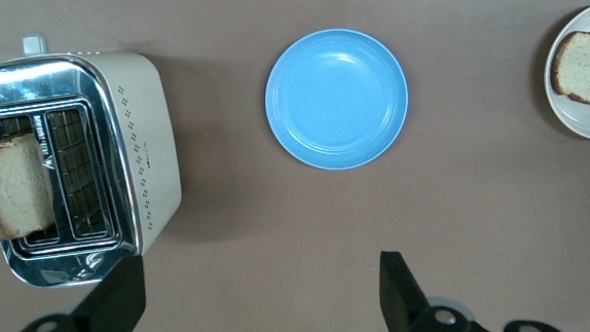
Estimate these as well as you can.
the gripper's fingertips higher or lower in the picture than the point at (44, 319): higher
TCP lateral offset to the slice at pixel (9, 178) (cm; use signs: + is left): +27
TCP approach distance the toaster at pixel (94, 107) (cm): 24
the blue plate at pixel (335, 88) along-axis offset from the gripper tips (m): 0.41
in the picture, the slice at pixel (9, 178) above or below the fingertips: above
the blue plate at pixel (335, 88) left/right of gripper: right
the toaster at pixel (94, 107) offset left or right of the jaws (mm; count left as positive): +187
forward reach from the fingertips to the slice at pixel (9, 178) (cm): 22
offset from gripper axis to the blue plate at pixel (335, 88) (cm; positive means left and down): -7, -6
